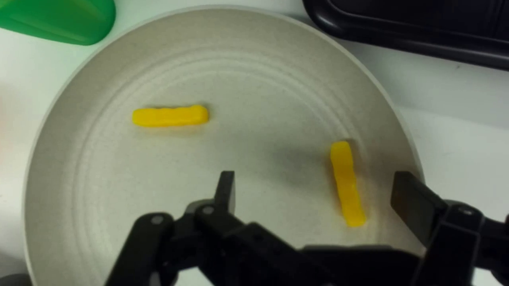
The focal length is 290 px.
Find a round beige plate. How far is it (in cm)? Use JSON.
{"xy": [292, 97], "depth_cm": 20.0}
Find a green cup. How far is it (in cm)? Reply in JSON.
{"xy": [68, 21], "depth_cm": 19.1}
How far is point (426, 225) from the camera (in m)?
0.128
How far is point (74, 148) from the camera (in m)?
0.213
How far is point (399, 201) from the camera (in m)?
0.151
